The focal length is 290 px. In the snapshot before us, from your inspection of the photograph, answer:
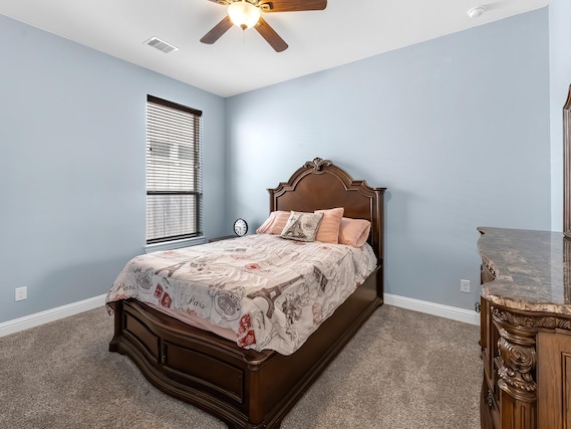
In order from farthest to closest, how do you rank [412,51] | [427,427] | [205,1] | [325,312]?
[412,51]
[205,1]
[325,312]
[427,427]

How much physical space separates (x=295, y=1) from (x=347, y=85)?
1593mm

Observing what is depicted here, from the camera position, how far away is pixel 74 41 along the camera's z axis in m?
3.01

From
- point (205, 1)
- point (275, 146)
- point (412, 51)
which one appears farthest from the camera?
point (275, 146)

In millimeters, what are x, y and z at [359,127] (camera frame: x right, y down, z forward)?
(887, -1038, 3385)

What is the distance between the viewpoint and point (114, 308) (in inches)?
89.8

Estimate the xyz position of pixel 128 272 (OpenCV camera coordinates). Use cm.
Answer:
(-119, 44, 219)

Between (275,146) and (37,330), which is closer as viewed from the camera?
(37,330)

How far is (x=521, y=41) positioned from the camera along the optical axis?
98.5 inches

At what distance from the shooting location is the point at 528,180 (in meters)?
2.50

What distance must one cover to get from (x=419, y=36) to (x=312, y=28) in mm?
1127

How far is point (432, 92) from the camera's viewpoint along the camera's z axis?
294 centimetres

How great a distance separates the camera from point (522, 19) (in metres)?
2.50

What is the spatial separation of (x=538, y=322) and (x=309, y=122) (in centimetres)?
342

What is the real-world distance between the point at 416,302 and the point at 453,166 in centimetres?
149

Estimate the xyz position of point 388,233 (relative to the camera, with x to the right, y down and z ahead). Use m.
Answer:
(1.18, 0.22, 3.23)

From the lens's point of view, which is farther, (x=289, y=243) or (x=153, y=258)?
(x=289, y=243)

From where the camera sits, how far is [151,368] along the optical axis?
1.93 meters

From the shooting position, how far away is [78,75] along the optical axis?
9.96 ft

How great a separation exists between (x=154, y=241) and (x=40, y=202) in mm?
1279

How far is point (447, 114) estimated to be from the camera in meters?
2.86

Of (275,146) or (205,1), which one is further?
(275,146)

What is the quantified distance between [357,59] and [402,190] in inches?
64.8
